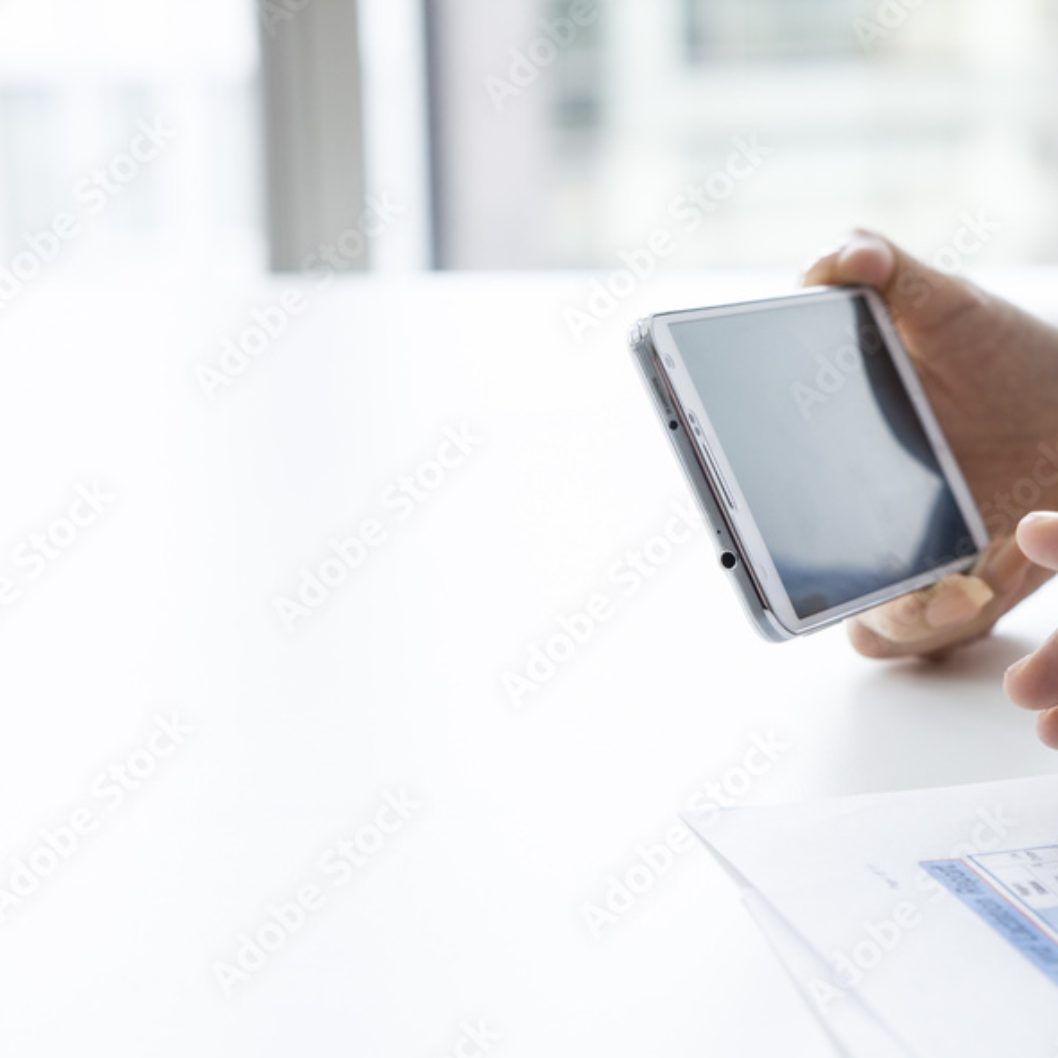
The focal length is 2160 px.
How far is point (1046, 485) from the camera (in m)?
0.724
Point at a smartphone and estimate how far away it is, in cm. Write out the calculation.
Location: (811, 452)
Edges: (711, 309), (904, 592)
Span in the image = √((904 - 711)² + (592 - 309)²) = 343 px
Real span ≈ 9.5 cm
Distance from the camera = focal length × real span / span in the image = 2160 × 9.5 / 343 = 59.8 cm
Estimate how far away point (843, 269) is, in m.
0.659
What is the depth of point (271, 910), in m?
0.465
